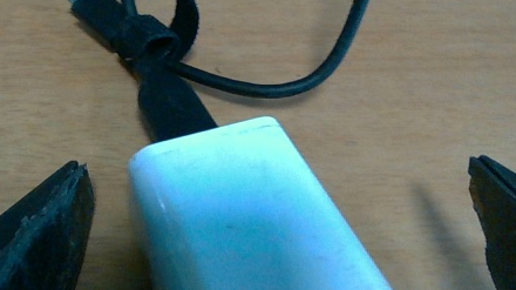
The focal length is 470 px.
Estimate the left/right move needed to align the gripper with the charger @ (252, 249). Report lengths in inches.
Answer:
0.2 in left.
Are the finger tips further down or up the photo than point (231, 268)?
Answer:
Up.
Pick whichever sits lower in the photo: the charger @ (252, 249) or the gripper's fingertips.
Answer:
The charger @ (252, 249).
